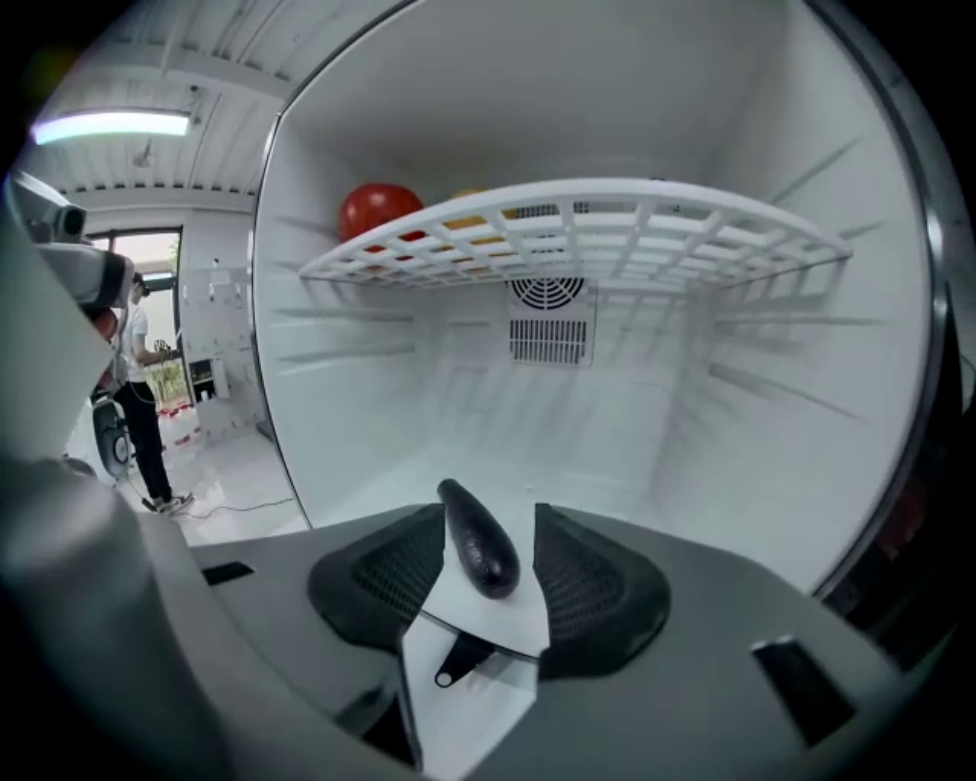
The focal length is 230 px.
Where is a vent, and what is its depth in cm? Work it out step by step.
Pixel: (548, 339)
Edges: (509, 323), (593, 321)
Apparent size = sqrt((593 - 509)^2 + (323 - 321)^2) = 84 px
Actual size ≈ 9.6 cm
Distance = focal length * actual size / apparent size = 230 * 9.6 / 84 = 26.3 cm
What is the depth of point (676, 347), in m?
0.202
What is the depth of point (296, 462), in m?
0.175
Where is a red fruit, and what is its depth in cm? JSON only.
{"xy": [378, 206], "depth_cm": 14.1}
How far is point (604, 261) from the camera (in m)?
0.148
